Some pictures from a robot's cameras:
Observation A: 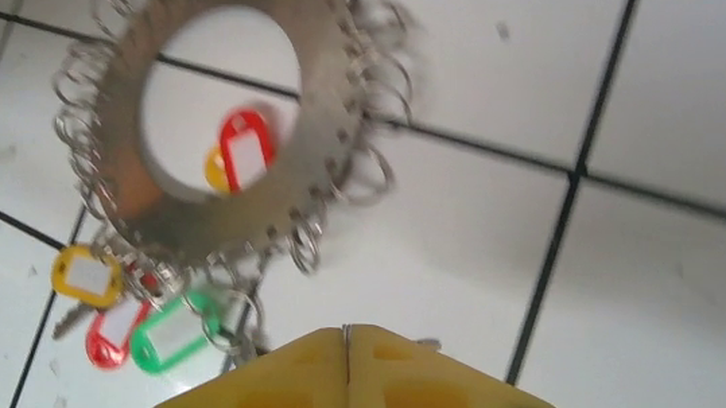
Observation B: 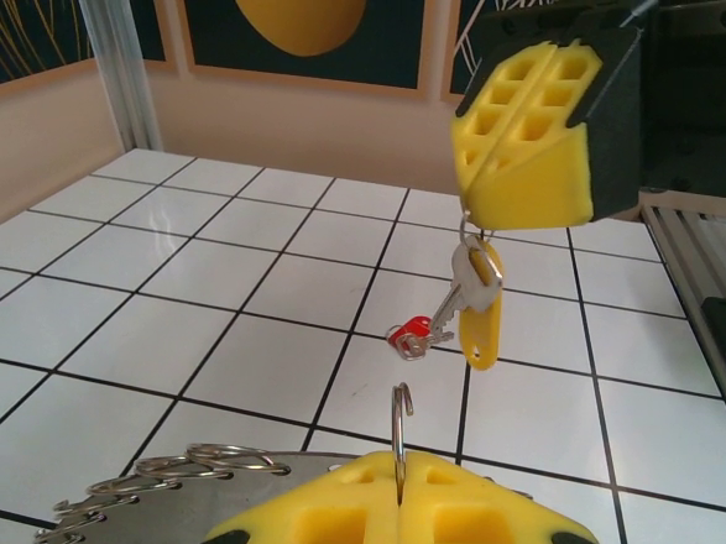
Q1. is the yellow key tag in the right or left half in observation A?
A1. left

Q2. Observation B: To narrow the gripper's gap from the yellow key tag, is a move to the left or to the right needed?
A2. right

